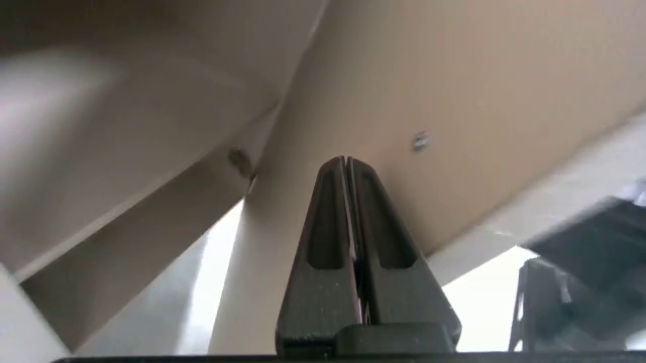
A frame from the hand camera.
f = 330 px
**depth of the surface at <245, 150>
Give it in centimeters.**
58.6

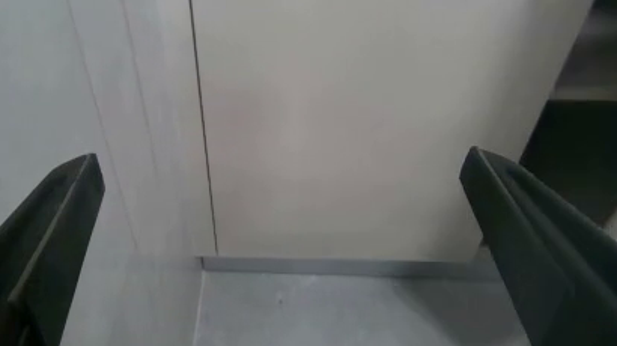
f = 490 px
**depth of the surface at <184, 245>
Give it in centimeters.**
63.3

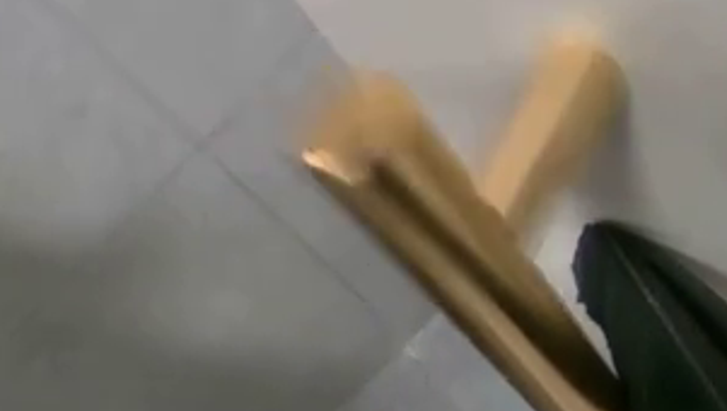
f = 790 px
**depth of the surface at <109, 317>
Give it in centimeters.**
71.0

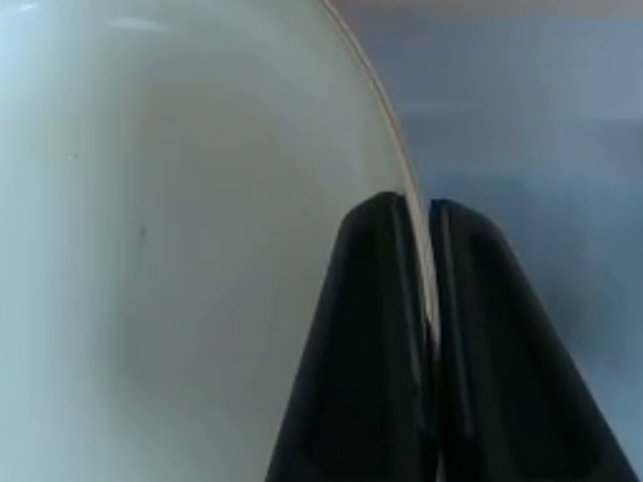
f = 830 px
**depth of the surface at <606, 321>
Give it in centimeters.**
89.8

